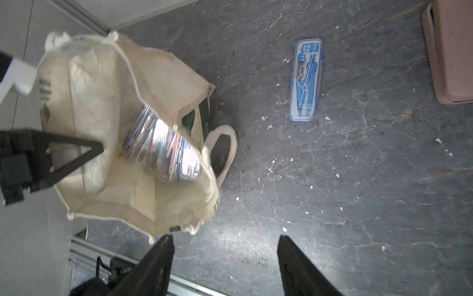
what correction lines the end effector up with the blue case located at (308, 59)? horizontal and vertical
16.0 cm to the right, then 8.9 cm up
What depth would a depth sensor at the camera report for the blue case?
34.1 cm
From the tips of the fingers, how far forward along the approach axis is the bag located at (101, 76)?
19.3 cm
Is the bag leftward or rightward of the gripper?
Left
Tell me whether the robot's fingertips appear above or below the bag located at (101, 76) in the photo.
Below
